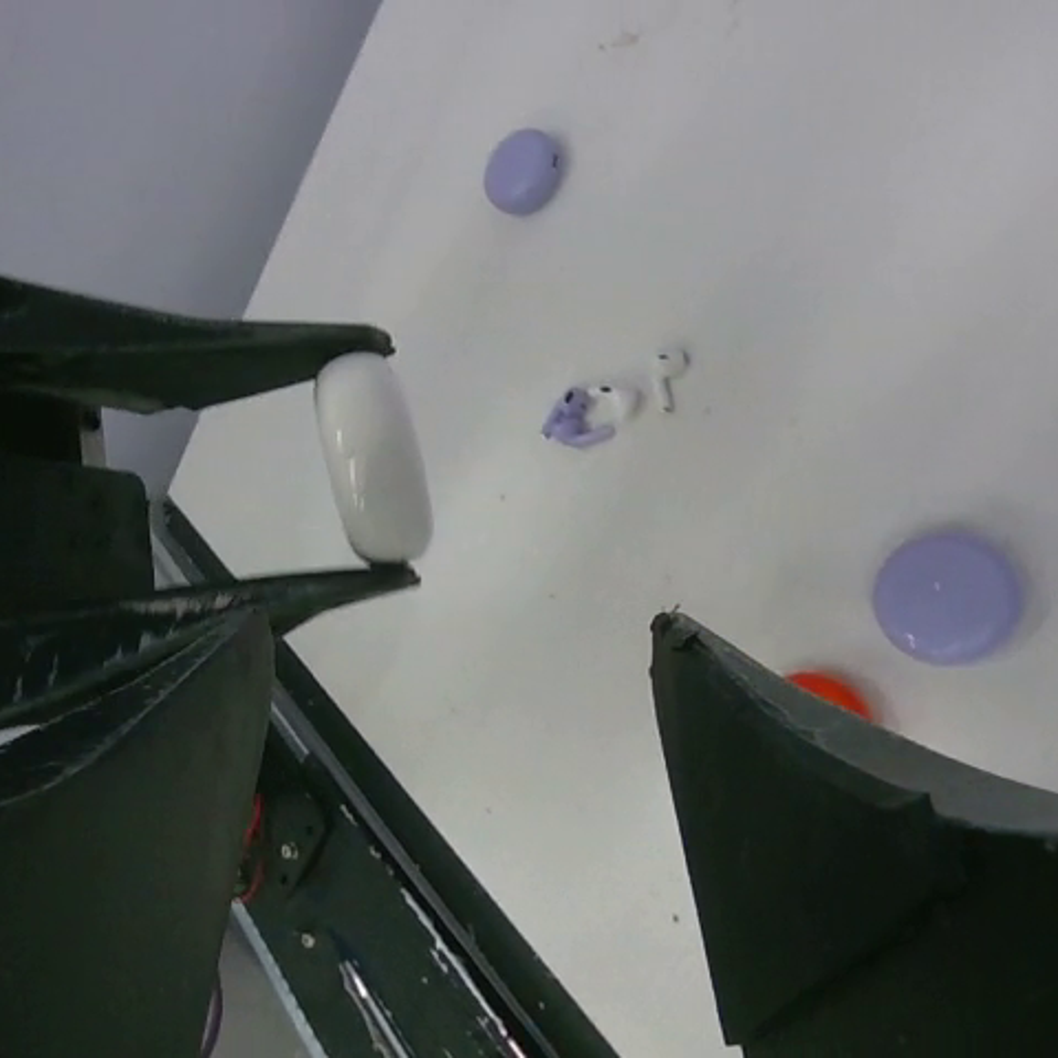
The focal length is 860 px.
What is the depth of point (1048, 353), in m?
0.315
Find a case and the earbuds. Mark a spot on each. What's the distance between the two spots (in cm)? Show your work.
Case: at (373, 461), depth ≈ 17.6 cm
Earbuds: at (587, 411), depth ≈ 45.3 cm
Gap across the image ≈ 9.5 cm
Depth gap = 45.3 - 17.6 = 27.7 cm
Total distance = sqrt(gap across the image^2 + depth gap^2) = sqrt(9.5^2 + 27.7^2) = 29.3 cm
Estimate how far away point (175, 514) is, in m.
0.756
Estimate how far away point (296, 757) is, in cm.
55.8
